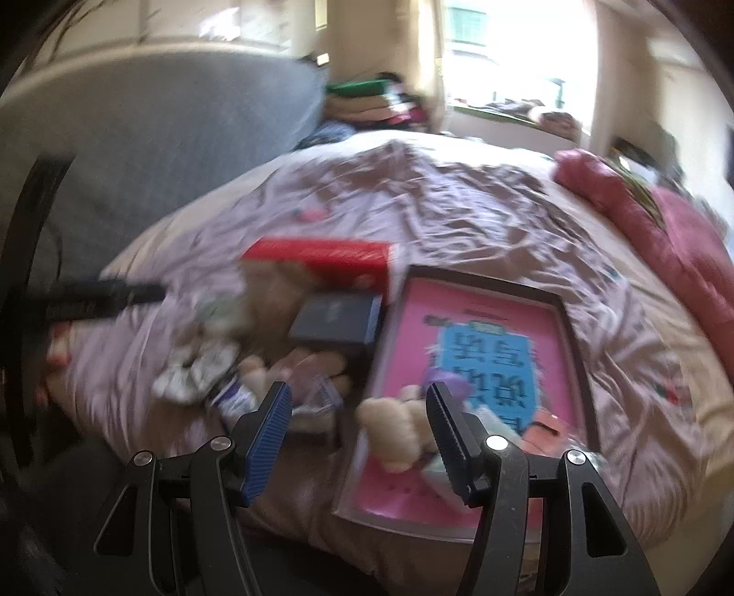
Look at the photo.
Check whether the distance from the camera to the surface at (297, 149) exceeds 0.5 m. yes
Check whether the distance from the camera to the surface at (361, 331) exceeds 0.4 m. no
Check whether the distance from the camera to the beige plush toy at (389, 430) exceeds 0.08 m. yes
